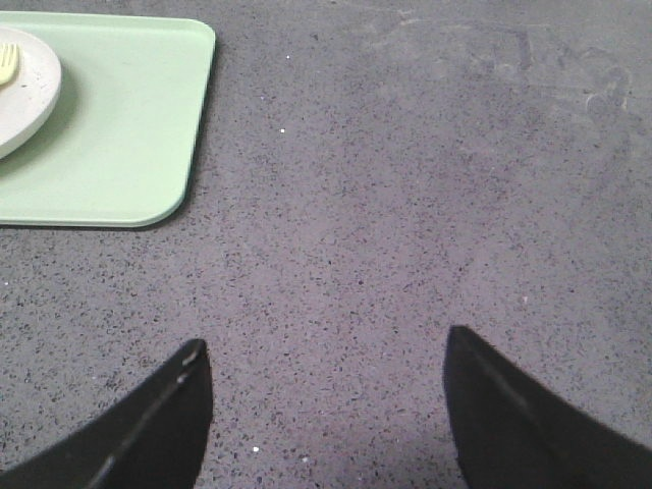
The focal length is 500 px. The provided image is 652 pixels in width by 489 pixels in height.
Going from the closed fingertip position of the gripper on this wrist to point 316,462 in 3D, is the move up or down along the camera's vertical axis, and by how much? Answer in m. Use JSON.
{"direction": "down", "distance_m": 0.093}

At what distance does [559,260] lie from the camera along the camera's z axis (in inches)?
14.54

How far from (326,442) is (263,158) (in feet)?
0.756

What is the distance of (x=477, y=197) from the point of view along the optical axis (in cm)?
40.4

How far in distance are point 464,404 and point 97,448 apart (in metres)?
0.067

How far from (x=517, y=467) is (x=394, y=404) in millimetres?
230

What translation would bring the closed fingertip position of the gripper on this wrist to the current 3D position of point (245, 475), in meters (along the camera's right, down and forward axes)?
(-0.045, 0.098, 0.154)

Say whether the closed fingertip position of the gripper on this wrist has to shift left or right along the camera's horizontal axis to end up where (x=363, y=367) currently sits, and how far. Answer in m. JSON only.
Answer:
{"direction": "right", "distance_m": 0.022}

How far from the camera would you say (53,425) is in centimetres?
28.1

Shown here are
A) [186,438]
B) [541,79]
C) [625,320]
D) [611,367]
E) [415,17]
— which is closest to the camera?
[186,438]

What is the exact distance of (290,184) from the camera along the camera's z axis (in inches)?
15.81

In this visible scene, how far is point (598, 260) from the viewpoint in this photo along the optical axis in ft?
1.217

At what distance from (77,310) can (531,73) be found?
0.463 meters

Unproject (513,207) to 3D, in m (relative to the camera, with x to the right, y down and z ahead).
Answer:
(0.151, -0.020, 0.399)

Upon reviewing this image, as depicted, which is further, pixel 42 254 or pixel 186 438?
pixel 42 254

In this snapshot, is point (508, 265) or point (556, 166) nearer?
point (508, 265)

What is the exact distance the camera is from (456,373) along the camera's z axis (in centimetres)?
10.5

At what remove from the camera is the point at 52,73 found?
445 millimetres

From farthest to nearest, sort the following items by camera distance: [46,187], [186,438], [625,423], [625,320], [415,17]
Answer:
[415,17] > [46,187] > [625,320] > [625,423] > [186,438]

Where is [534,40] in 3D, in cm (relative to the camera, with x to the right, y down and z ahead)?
(22.9, -20.9, 54.9)

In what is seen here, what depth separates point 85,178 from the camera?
39.2 cm

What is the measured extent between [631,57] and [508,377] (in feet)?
1.898

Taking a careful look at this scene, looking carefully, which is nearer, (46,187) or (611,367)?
(611,367)

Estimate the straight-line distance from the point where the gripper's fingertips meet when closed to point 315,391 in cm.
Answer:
19.4

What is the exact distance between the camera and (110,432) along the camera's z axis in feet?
0.250

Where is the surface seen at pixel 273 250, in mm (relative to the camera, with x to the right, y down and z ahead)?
(-36, 12, 362)

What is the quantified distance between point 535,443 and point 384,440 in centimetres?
23.1
